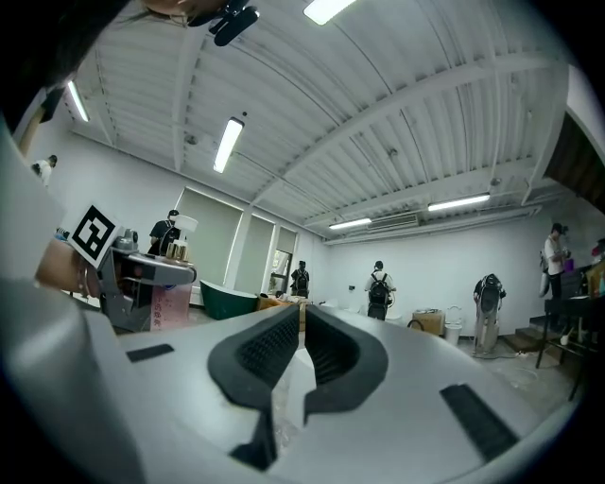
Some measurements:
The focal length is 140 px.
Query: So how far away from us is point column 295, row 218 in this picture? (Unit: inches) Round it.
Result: 164 inches
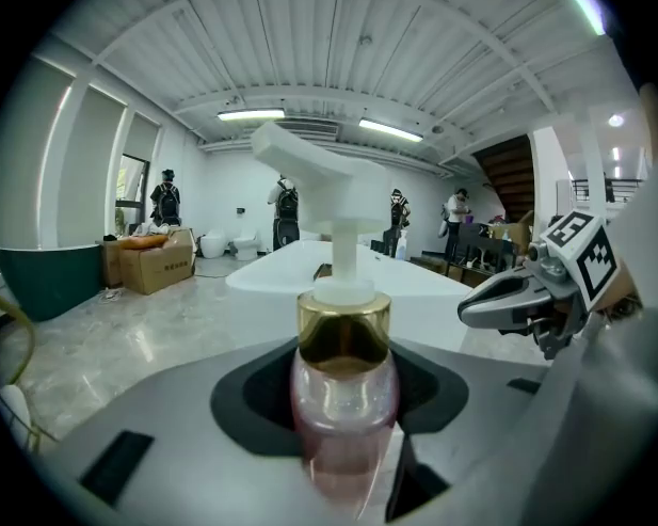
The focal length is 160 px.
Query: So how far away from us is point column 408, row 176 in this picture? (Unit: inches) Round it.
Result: 139 inches
